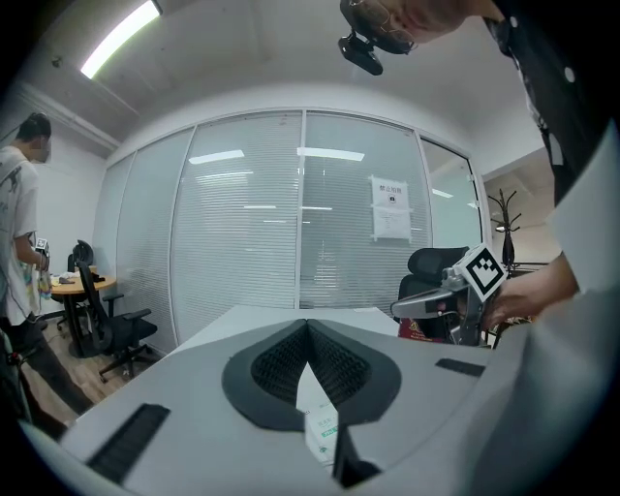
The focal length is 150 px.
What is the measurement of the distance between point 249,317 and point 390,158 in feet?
5.232

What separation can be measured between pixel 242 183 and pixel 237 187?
4.7 cm

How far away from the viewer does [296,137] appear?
101.7cm

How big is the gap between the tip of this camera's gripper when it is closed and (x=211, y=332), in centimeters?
73.0

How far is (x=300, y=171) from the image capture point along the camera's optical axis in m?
0.998

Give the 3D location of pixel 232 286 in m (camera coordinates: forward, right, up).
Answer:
(0.970, -0.548, -0.273)

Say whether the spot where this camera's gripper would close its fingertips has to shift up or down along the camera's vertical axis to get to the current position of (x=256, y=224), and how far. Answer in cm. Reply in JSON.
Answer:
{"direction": "up", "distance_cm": 22.4}

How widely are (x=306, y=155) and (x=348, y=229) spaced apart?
0.647m

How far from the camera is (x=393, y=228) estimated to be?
3.270ft

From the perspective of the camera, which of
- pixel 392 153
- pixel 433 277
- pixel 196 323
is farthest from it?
pixel 392 153

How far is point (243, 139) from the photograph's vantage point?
3.321 feet

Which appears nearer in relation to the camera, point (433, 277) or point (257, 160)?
point (433, 277)

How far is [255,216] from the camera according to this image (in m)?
0.989

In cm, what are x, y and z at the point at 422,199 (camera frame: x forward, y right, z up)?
(102.9, 97.9, 42.3)

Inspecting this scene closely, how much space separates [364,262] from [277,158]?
39.83 inches

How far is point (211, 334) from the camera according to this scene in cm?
54.3

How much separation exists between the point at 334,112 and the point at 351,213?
38.33 inches

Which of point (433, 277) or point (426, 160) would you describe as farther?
point (426, 160)

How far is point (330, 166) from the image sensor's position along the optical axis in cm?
101.2

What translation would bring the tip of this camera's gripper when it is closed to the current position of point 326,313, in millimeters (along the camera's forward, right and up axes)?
(777, 112, -363)

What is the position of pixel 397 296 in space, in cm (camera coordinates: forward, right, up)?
(98.7, 68.4, -37.1)

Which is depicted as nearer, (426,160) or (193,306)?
(193,306)

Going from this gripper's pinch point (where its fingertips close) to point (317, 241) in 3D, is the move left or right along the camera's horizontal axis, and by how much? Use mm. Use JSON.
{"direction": "right", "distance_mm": 54}

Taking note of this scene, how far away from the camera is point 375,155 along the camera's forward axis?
3.371ft

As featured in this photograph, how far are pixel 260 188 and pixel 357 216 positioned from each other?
29.00 inches

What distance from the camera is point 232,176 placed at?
99.8 centimetres

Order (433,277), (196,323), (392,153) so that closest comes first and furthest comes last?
(433,277), (196,323), (392,153)
